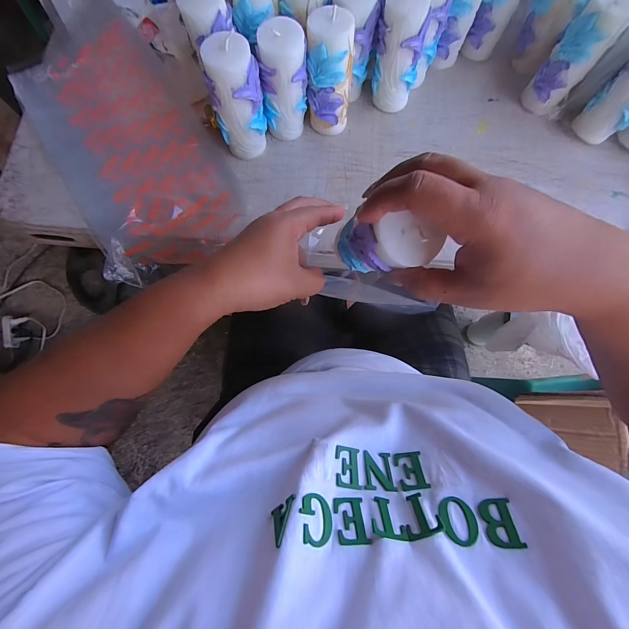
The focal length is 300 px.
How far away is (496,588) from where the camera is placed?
13.4cm

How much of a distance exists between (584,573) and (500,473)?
1.87 inches

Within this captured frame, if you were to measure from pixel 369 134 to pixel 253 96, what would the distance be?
15.5cm

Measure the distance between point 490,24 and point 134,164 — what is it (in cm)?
48.4

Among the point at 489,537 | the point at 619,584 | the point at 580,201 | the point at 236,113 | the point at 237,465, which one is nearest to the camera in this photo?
the point at 619,584

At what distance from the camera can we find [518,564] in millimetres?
142

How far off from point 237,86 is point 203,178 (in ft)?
0.373

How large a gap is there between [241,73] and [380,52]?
6.61 inches

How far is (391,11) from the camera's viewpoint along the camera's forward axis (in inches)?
12.02

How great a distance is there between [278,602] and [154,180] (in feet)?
1.361

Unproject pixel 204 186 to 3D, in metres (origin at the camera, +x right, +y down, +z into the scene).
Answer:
(-0.135, -0.156, 0.370)

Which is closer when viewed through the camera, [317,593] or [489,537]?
[317,593]

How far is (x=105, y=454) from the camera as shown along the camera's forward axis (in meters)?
0.231

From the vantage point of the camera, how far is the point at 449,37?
0.375 metres

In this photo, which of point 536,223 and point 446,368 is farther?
point 446,368

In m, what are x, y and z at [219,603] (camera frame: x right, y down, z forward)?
(-0.042, 0.126, 0.132)

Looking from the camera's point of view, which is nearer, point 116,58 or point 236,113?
point 236,113

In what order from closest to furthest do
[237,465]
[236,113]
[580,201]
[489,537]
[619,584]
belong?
[619,584] < [489,537] < [237,465] < [236,113] < [580,201]

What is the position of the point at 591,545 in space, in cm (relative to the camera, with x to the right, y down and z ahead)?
(12.3, 10.3, 13.4)

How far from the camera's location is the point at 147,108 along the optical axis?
384 millimetres

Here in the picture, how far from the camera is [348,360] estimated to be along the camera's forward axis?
379mm

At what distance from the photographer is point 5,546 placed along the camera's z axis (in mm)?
152

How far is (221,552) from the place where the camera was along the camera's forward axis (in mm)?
150
